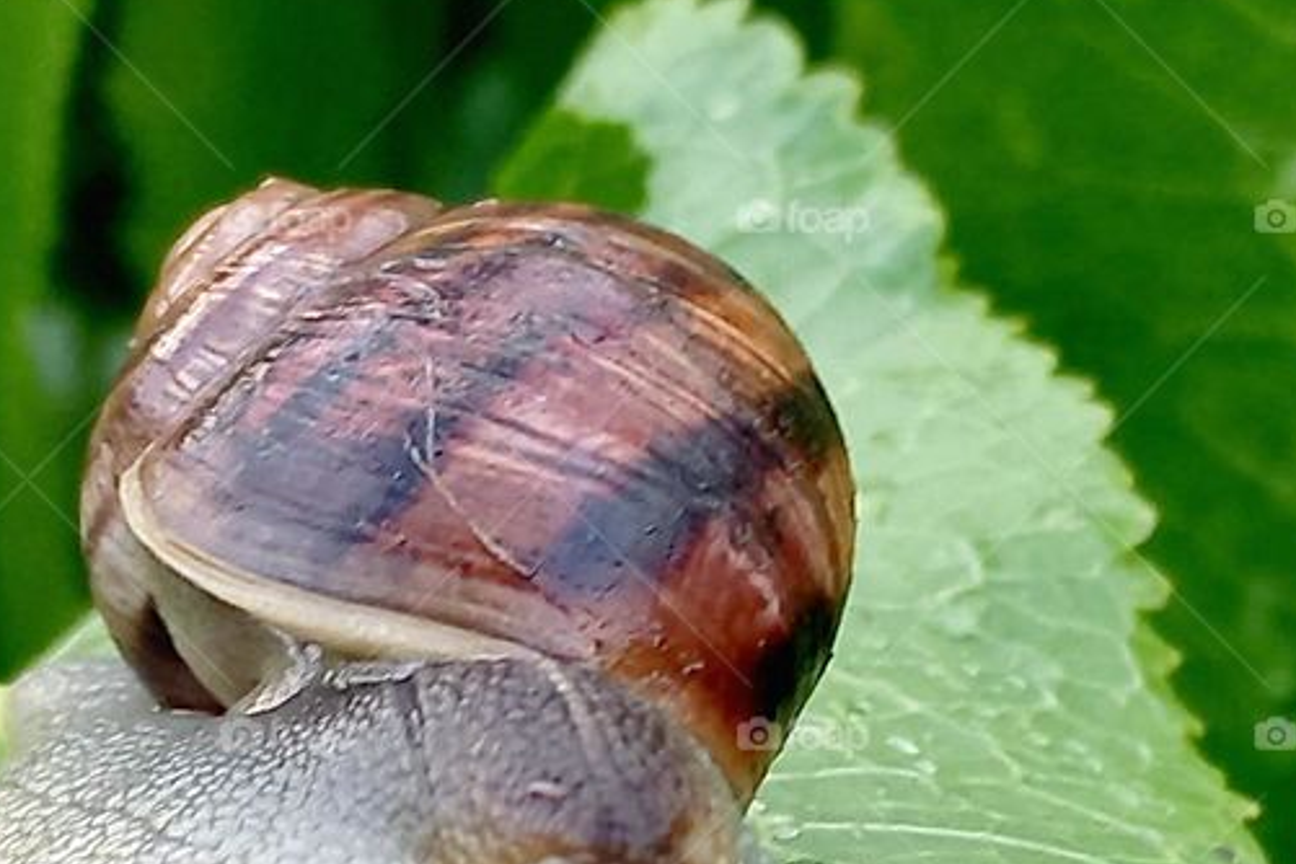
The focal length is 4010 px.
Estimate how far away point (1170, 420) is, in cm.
24.5
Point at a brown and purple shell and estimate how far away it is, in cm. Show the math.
Position in the image: (469, 461)
Opposite edges: (104, 415), (849, 516)
Size in pixels = √((849 − 104)² + (516 − 415)²) = 752 px
True size ≈ 3.3 cm
Distance from the camera = focal length × true size ÷ size in pixels = 4010 × 3.3 ÷ 752 = 17.6 cm
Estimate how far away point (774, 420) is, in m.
0.175
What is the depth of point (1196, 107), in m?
0.239
